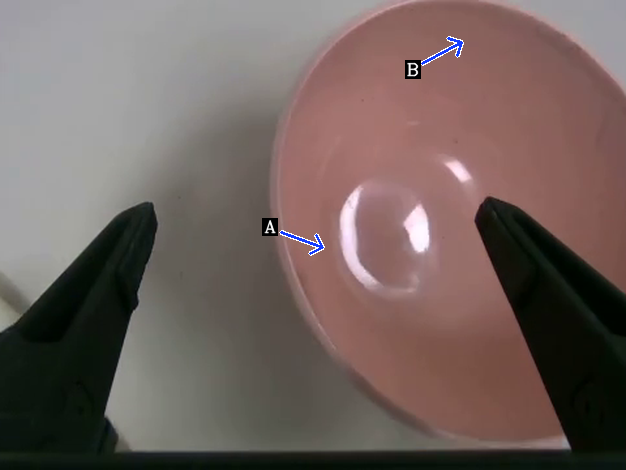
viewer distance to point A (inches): 7.2
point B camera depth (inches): 6.6
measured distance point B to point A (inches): 3.8
